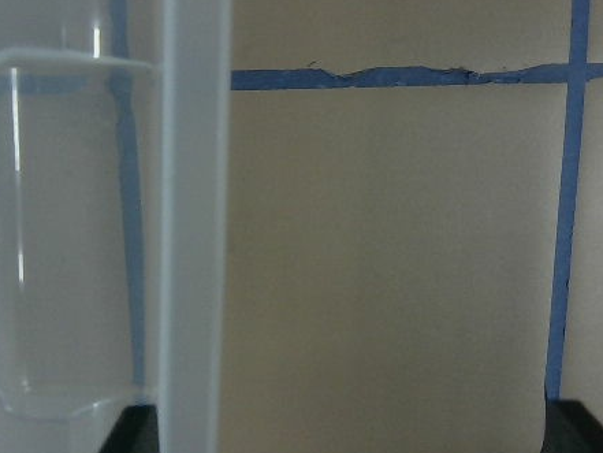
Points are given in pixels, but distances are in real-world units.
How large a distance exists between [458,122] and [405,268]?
8.6 centimetres

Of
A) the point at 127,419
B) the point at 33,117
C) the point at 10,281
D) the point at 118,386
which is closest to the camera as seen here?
the point at 127,419

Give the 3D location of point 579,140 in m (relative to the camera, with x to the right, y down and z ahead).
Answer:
(0.154, -0.048, 0.346)

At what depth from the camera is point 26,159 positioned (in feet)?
1.06

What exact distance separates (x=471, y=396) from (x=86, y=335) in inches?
8.86

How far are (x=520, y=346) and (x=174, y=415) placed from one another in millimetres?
205

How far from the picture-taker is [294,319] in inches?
14.17

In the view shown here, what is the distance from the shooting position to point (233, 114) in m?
0.33

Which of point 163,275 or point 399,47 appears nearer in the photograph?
point 399,47

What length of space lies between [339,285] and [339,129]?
8.8 centimetres

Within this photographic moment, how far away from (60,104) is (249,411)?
0.20m

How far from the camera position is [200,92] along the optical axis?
1.052 ft

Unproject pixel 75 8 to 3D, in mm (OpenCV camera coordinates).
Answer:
(-110, -106, 304)

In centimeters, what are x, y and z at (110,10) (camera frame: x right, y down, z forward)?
(-9.4, -10.6, 30.6)

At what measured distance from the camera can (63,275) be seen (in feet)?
1.12

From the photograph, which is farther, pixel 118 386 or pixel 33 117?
pixel 118 386

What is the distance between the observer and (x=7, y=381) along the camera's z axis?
354mm

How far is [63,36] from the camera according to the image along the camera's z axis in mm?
307

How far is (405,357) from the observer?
37.3cm

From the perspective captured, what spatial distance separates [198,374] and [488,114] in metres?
0.22

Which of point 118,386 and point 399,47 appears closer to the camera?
point 399,47

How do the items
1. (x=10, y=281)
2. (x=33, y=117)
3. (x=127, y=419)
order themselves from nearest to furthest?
(x=127, y=419)
(x=33, y=117)
(x=10, y=281)

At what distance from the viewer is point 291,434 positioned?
0.38 m
